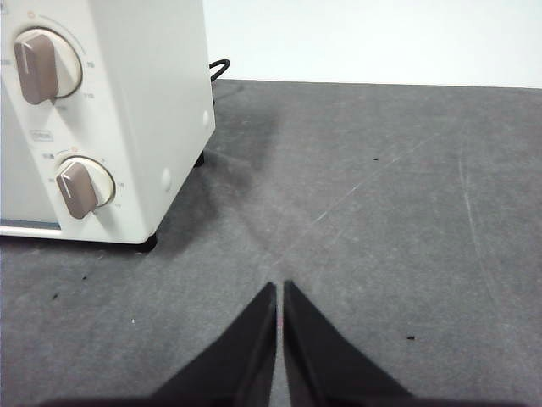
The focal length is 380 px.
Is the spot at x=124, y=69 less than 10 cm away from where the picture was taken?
no
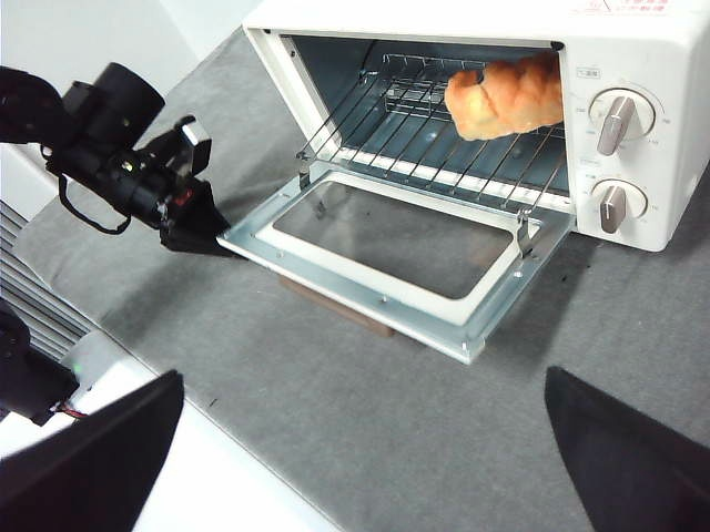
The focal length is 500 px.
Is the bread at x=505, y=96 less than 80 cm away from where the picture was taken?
yes
